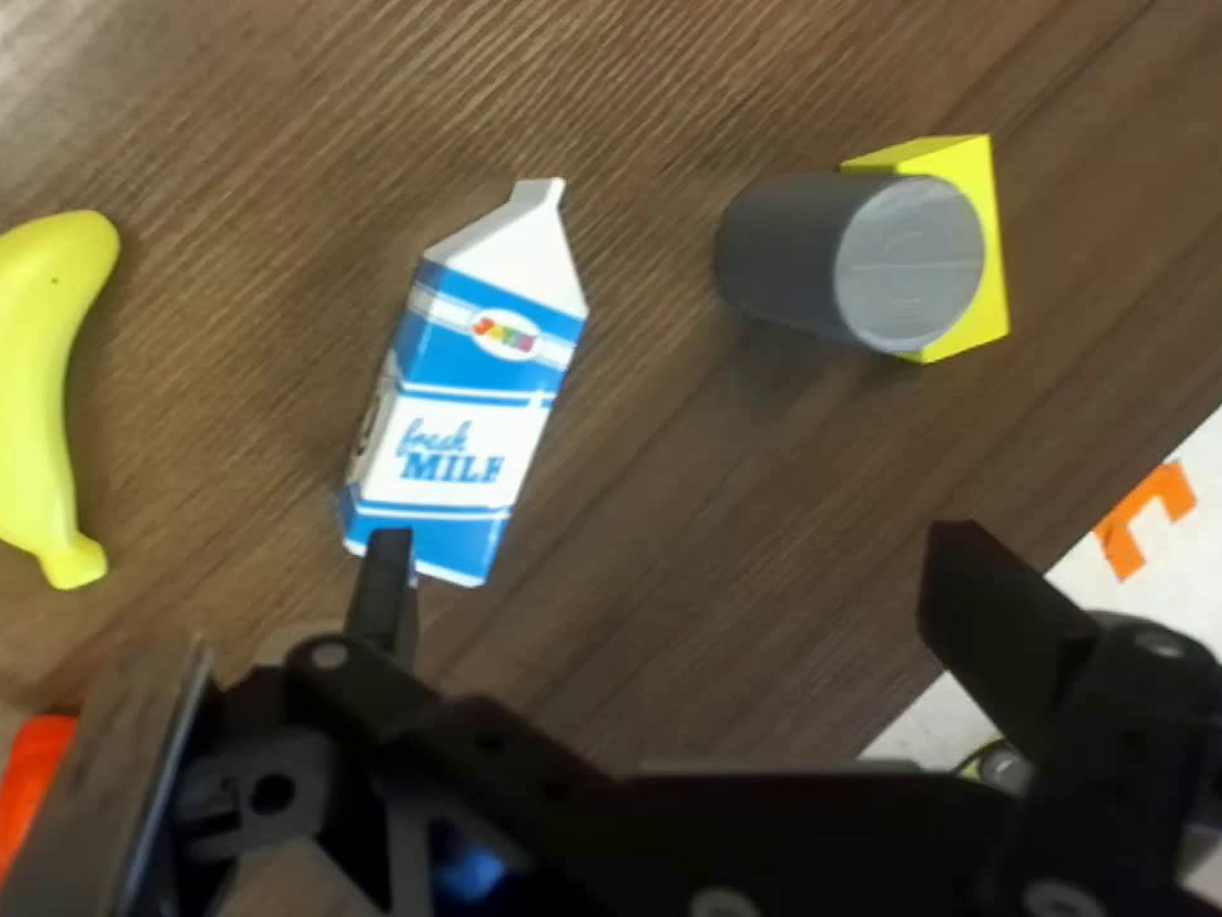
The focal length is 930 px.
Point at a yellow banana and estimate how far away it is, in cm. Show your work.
Location: (8, 394)
Opposite edges: (17, 547), (28, 222)
Apparent size = √((28 - 17)² + (547 - 222)²) = 325 px
Real size ≈ 8.1 cm
Depth = focal length × real size / apparent size = 930 × 8.1 / 325 = 23.2 cm
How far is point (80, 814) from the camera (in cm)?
8.8
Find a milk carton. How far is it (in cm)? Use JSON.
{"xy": [470, 408], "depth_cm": 23.2}
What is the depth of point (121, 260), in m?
0.25
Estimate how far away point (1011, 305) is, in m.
0.32
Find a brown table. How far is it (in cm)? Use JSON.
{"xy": [658, 662], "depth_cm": 32.7}
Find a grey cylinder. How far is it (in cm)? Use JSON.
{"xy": [848, 260], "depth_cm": 22.5}
